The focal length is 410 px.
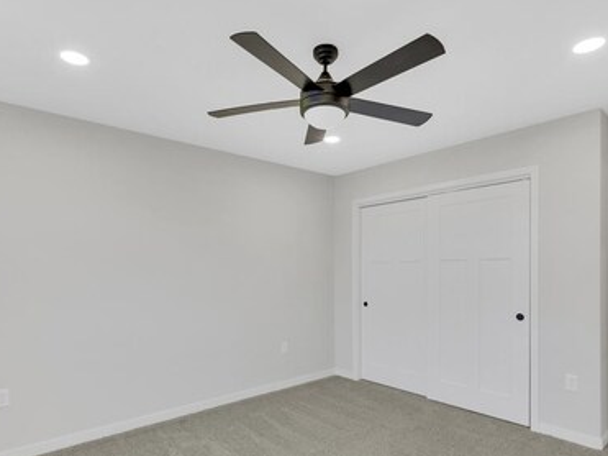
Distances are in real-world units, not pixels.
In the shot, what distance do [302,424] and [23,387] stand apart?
6.92 feet

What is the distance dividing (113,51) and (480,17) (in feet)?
6.08

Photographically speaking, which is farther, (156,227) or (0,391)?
(156,227)

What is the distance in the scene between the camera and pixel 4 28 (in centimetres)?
202

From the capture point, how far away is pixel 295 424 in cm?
337

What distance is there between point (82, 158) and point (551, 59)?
10.6ft

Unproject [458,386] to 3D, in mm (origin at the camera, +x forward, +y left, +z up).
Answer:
(3803, -1446, -1499)

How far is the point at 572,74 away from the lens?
256 centimetres

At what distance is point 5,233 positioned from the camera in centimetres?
279

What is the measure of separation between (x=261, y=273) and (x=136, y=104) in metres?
2.05

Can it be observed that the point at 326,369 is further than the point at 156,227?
Yes

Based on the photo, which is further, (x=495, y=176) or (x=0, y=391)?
(x=495, y=176)

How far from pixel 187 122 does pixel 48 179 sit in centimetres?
111

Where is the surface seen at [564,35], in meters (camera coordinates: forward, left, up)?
(2.13, -1.29, 0.95)

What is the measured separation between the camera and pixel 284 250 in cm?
454

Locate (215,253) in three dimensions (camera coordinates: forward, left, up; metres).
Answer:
(3.93, 0.86, -0.26)

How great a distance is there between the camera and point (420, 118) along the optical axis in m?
2.20

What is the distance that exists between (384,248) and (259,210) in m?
1.44

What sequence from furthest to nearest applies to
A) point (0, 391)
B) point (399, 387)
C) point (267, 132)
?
point (399, 387)
point (267, 132)
point (0, 391)

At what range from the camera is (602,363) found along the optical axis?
118 inches

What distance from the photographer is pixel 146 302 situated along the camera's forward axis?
11.3 ft

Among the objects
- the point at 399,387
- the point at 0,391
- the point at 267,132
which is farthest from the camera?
the point at 399,387

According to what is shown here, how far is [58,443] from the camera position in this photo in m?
2.88
